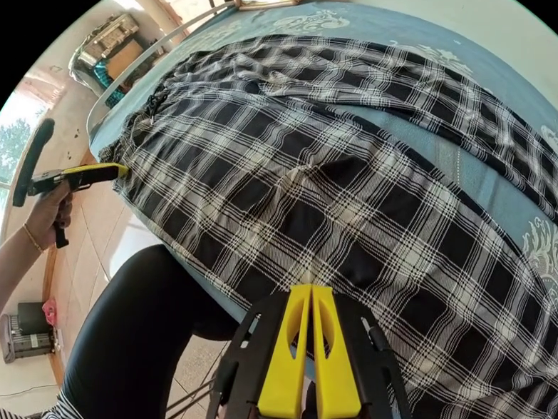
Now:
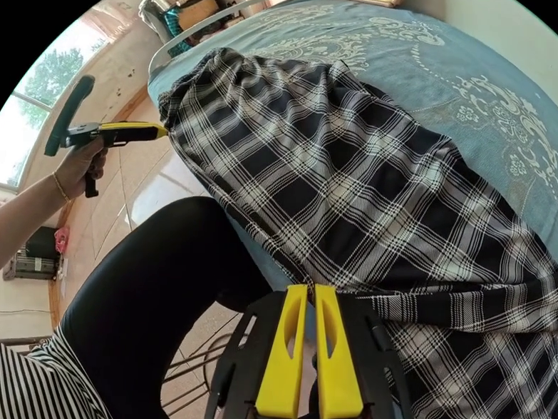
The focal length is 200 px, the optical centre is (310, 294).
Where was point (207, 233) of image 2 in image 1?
[156, 275]
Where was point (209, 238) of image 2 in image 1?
[160, 280]
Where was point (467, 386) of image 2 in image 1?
[443, 358]
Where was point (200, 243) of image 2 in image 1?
[153, 286]
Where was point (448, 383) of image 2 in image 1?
[418, 361]
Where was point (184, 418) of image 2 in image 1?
out of view
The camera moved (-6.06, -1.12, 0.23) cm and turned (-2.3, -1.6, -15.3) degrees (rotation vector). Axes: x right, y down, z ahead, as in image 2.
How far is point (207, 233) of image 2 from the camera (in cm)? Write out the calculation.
Same point in image 1: (156, 275)
Lens distortion: too large to triangulate
Depth by eye ~ 23.7 cm
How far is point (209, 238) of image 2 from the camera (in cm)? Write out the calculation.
Same point in image 1: (160, 280)
Lens distortion: too large to triangulate
Depth by eye ~ 24.1 cm
